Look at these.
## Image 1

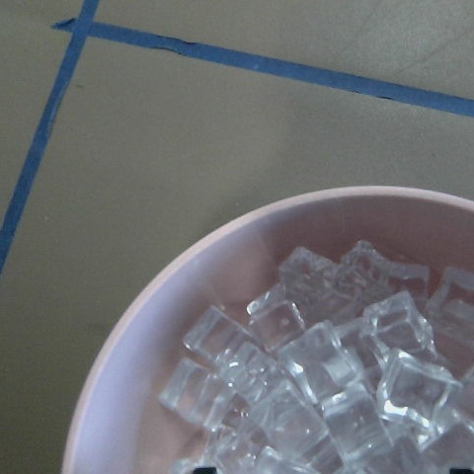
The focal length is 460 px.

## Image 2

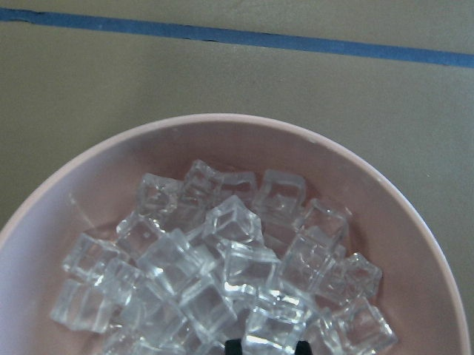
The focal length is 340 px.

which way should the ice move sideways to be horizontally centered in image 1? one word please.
Left.

